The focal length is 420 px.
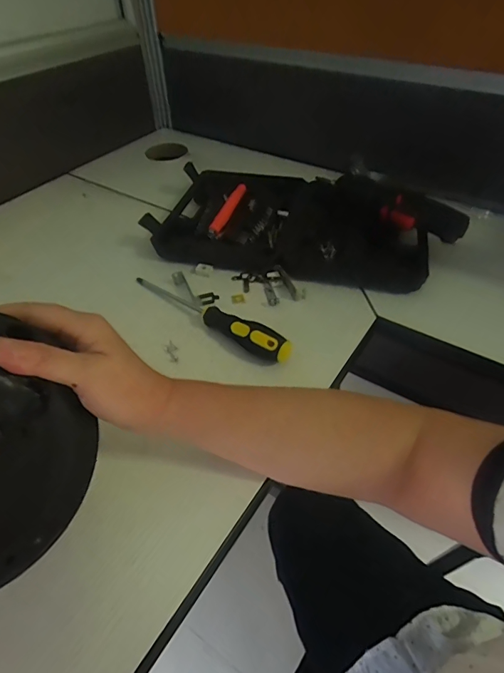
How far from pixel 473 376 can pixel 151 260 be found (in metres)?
0.405

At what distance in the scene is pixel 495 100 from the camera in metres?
0.543

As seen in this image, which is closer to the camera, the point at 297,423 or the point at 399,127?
the point at 297,423

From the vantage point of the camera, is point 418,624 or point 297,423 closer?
point 297,423

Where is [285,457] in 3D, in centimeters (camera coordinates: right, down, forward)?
(2.4, 8.7, 29.9)

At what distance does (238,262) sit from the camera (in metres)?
0.525

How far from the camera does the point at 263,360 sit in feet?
1.375

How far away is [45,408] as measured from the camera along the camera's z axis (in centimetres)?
25.7

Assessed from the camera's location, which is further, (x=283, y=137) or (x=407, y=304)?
(x=283, y=137)

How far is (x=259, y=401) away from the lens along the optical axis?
0.301 meters

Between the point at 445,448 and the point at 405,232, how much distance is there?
0.990 feet

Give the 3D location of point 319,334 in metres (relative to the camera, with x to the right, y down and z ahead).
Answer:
(0.076, -0.002, 0.470)

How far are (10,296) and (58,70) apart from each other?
47.8 centimetres

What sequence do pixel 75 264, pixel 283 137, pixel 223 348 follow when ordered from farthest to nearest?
pixel 283 137, pixel 75 264, pixel 223 348

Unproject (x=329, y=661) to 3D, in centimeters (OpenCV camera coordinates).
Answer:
(8.5, 35.5, 45.5)

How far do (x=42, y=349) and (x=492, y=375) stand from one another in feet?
1.371

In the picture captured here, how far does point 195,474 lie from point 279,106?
0.655 m

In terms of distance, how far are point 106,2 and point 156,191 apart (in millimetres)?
347

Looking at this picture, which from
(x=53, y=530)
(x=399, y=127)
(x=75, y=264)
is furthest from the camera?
(x=399, y=127)

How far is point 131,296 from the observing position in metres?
0.505

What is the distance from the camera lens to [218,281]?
509 mm

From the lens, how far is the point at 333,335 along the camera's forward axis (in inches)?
18.55

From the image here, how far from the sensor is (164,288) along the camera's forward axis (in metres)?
0.500
